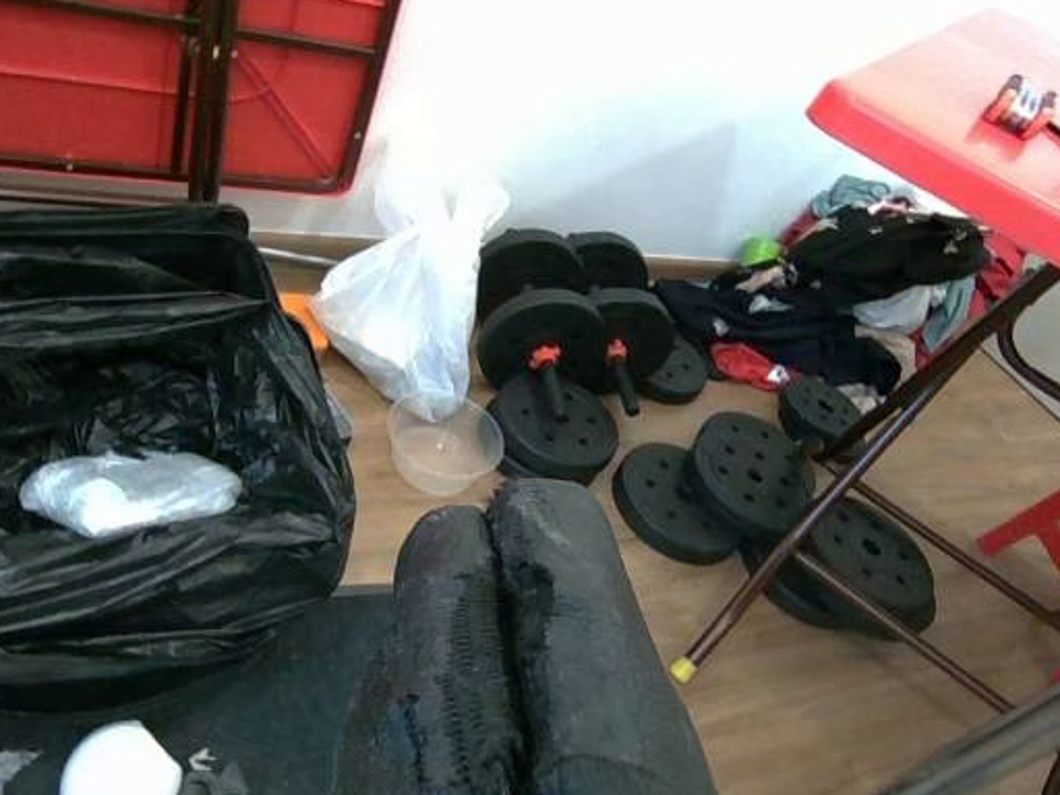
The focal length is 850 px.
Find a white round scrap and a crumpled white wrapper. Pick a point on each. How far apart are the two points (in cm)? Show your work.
White round scrap: pixel (119, 777), depth ≈ 76.2 cm
Crumpled white wrapper: pixel (127, 491), depth ≈ 81.9 cm
Difference across the image ≈ 25.3 cm
Depth difference = 81.9 - 76.2 = 5.7 cm
Straight-line distance = √(difference across the image² + depth difference²) = √(25.3² + 5.7²) = 25.9 cm
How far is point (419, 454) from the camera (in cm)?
122.8
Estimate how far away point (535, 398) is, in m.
1.298
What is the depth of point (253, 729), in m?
0.878
